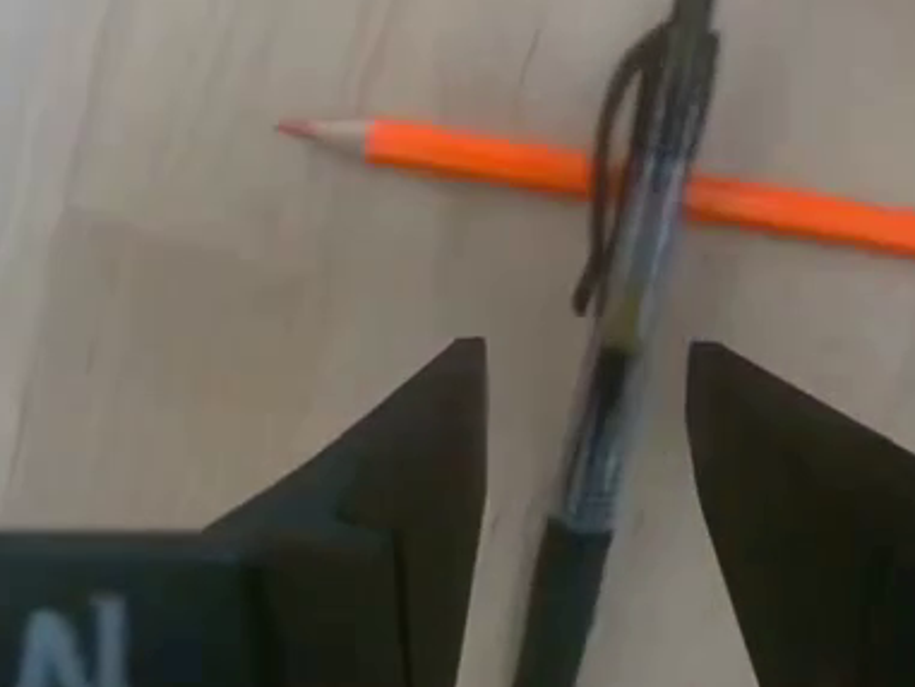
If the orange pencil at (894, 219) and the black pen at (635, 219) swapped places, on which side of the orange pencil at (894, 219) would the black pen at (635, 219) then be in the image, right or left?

Right

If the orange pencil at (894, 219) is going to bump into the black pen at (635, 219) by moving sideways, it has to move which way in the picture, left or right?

Left

